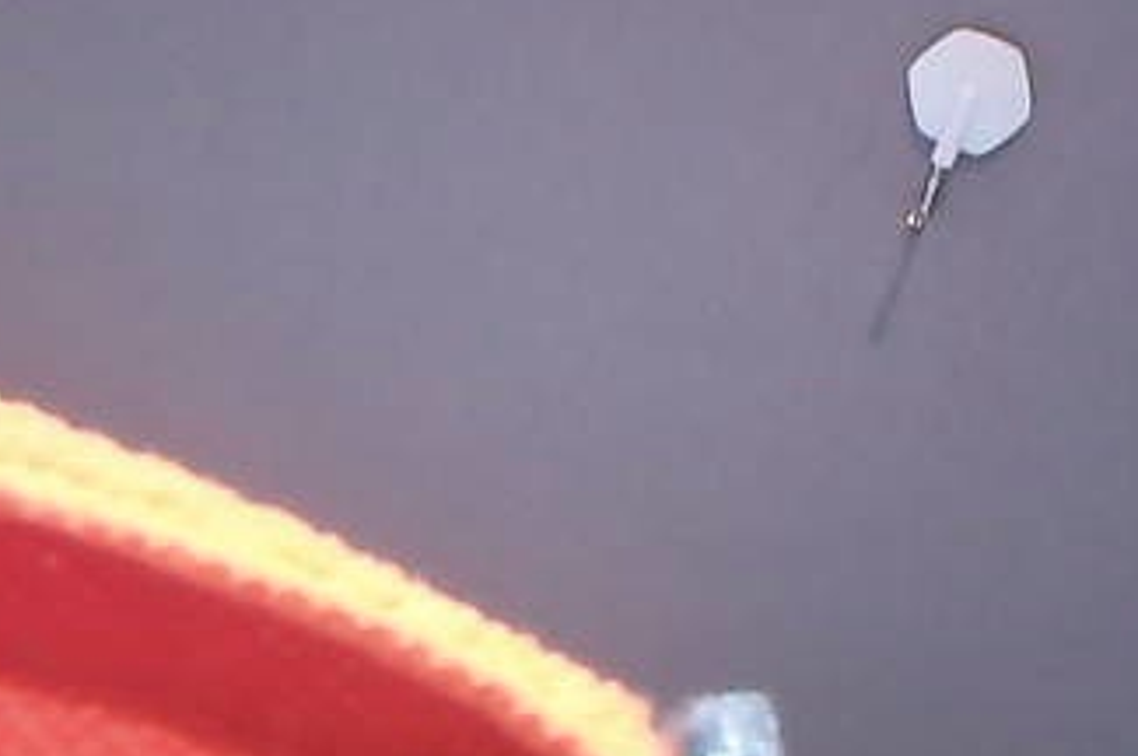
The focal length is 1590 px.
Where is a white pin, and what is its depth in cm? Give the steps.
Pixel: (968, 82)
Opposite edges: (907, 84), (977, 152)
Size in the image = √((977 - 907)² + (152 - 84)²) = 98 px
Real size ≈ 2.5 cm
Distance from the camera = focal length × real size / size in the image = 1590 × 2.5 / 98 = 40.6 cm
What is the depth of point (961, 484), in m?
0.421
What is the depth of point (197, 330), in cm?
46.4
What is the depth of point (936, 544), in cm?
42.7
